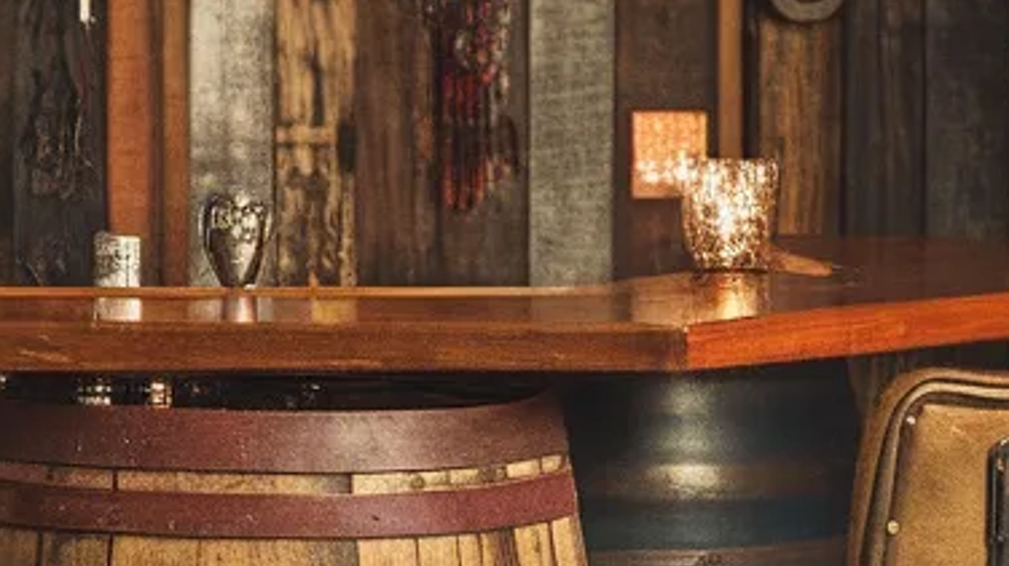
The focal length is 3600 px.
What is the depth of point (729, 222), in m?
4.637
